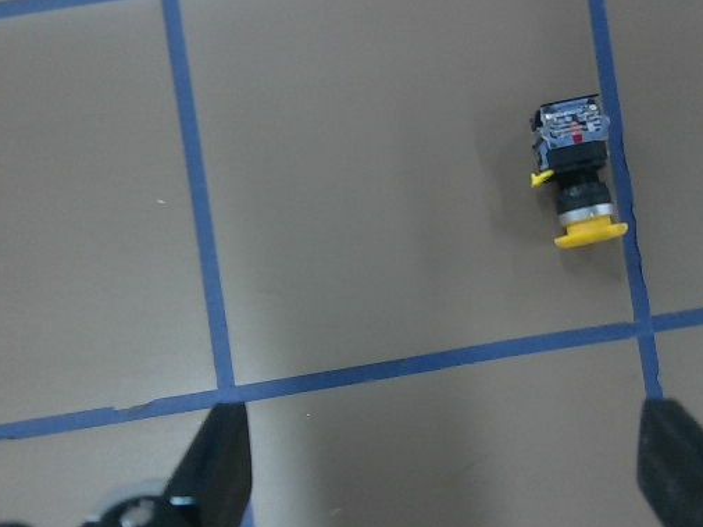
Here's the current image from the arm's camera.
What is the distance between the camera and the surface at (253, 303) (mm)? 371
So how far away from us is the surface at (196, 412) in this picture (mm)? 372
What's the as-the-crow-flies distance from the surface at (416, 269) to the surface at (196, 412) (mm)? 147
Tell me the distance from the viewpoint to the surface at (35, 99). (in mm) 377
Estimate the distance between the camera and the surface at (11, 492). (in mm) 375
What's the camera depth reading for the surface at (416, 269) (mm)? 368
